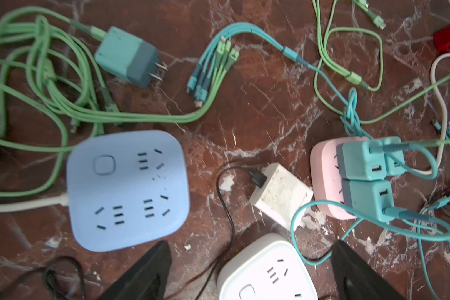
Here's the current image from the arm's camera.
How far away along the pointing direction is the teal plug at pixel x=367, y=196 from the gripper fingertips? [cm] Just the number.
9.5
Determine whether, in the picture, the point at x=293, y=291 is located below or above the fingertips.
below
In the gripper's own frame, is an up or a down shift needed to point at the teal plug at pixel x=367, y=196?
down
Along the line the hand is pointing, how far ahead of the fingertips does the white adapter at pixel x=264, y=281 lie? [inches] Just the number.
2.2
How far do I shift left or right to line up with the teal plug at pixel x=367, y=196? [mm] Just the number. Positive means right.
129
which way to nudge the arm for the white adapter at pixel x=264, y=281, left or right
right
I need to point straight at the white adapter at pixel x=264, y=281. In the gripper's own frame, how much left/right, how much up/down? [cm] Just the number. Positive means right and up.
[1.6, -12.4]
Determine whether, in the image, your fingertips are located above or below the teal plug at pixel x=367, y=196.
below
